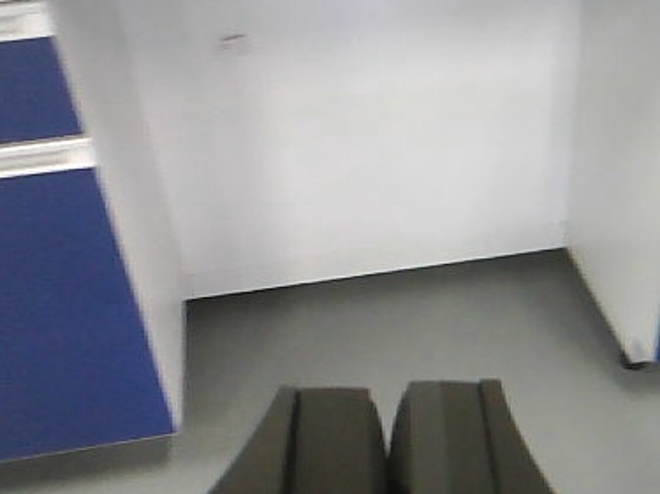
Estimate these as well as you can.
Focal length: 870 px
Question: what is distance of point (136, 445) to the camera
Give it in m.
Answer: 1.24 metres

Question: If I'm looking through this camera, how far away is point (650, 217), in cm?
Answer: 108 centimetres

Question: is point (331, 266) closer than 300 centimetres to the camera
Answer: yes

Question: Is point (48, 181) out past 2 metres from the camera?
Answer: no

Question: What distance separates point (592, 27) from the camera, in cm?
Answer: 114 centimetres

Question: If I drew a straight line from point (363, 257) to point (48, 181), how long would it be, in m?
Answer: 0.63 metres

